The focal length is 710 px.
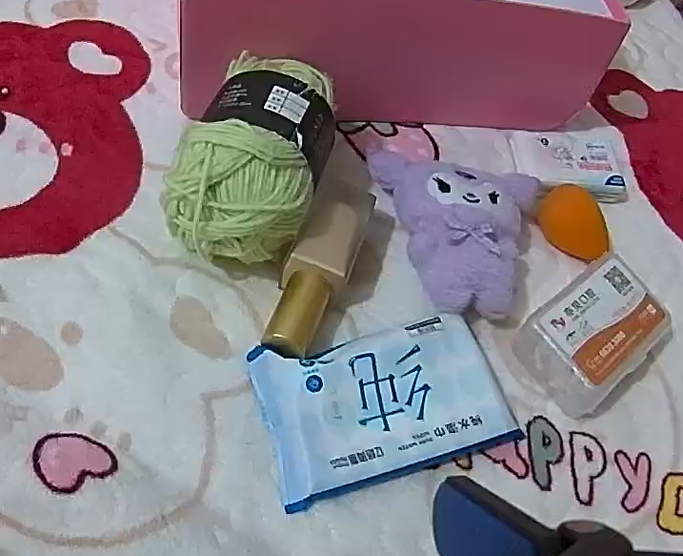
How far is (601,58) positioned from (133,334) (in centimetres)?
34.5

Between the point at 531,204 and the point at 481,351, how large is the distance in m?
0.105

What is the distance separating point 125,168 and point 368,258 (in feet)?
0.502

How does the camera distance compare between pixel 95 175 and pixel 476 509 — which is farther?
pixel 95 175

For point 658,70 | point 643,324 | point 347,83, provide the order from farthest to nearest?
point 658,70 > point 347,83 > point 643,324

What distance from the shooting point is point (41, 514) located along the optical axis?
284 mm

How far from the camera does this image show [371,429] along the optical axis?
1.121ft

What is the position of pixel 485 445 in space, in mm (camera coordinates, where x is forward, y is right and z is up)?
(354, 75, -83)

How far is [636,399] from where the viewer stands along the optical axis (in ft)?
1.295

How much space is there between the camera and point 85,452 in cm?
30.9

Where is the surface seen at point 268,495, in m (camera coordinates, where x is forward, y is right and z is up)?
(0.321, -0.032, -0.101)

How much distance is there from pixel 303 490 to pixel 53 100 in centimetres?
29.2

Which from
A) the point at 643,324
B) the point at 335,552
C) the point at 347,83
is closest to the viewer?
the point at 335,552

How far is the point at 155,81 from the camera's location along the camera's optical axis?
45.5 centimetres

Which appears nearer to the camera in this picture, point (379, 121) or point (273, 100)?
point (273, 100)

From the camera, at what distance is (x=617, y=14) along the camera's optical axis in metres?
0.434

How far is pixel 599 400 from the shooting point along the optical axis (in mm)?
371

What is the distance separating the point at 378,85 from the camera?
43.9 centimetres

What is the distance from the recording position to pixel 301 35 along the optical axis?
393 mm

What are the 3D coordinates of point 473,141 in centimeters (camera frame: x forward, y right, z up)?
(48.2, 9.3, 9.3)

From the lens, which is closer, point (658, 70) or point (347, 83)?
point (347, 83)

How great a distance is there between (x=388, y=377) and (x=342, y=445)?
0.045 metres

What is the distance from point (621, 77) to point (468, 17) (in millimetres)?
229
